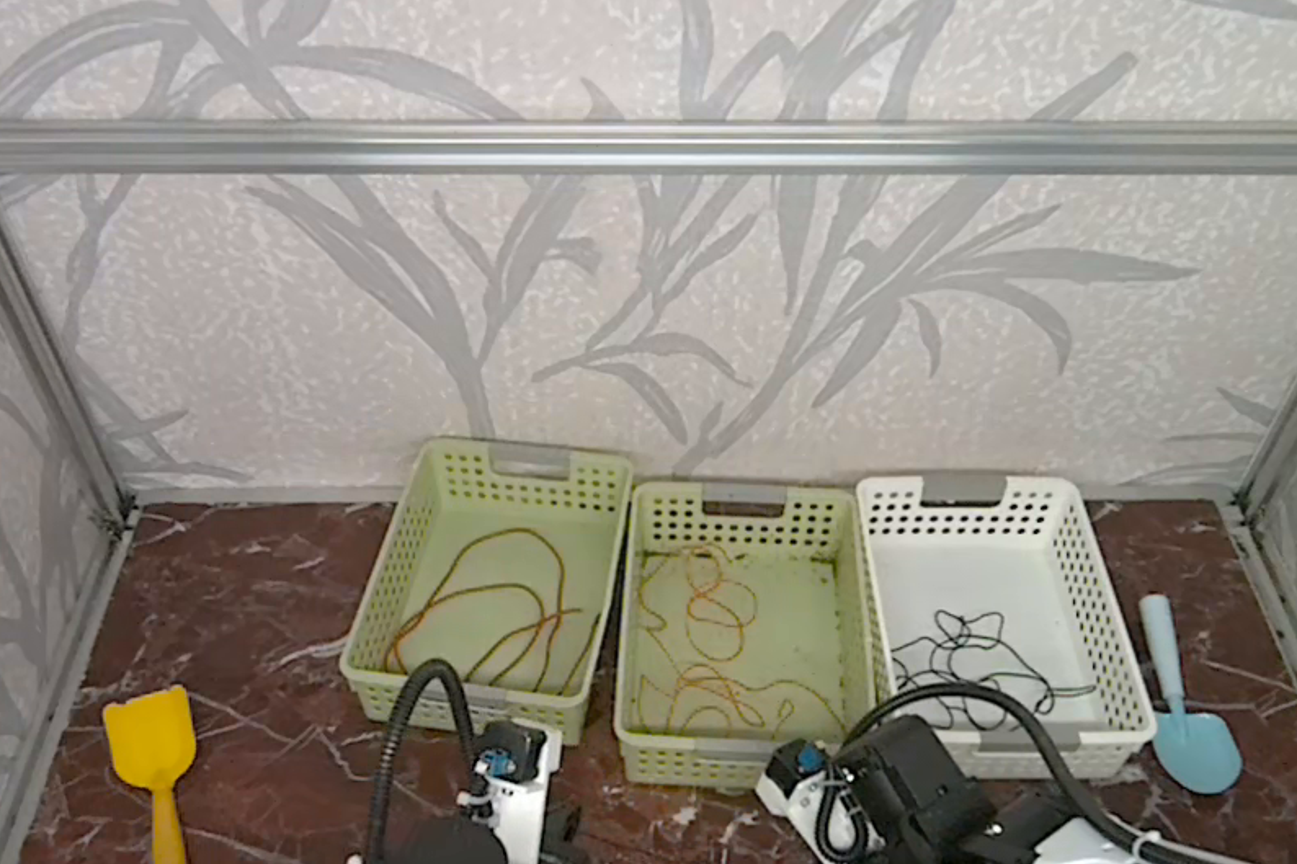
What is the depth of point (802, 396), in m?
1.202
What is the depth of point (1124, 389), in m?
1.197
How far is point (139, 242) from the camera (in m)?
1.050
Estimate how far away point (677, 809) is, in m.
1.005
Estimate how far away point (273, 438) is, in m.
1.227
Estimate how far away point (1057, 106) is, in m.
0.969
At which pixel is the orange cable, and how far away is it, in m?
(699, 611), 1.141 m
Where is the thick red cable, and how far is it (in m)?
(394, 654), 1.096 m
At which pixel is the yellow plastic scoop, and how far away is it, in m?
(154, 735), 1.042 m
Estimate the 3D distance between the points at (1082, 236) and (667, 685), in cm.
54.1
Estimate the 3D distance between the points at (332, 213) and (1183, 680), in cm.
85.4
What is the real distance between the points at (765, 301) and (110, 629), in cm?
68.8
